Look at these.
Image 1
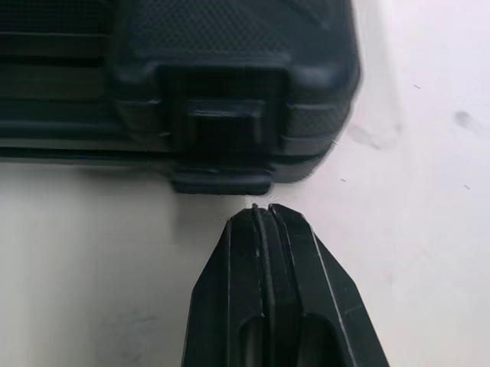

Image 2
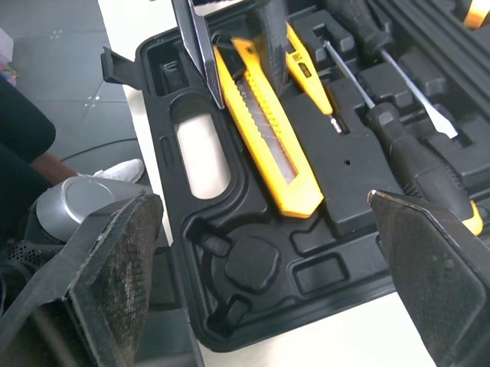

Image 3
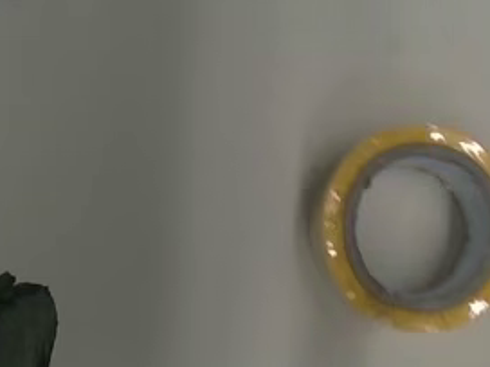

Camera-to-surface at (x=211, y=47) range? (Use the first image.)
62 mm.
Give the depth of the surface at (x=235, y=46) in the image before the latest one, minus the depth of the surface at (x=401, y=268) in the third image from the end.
102 mm.
